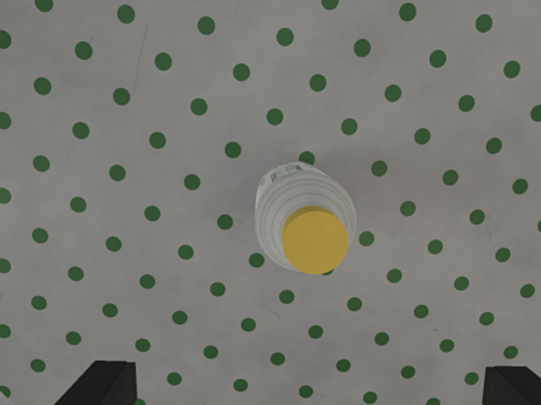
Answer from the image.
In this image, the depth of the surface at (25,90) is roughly 27.0 centimetres.
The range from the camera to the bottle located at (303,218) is 16.8 centimetres.
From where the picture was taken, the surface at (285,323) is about 30.9 centimetres away.
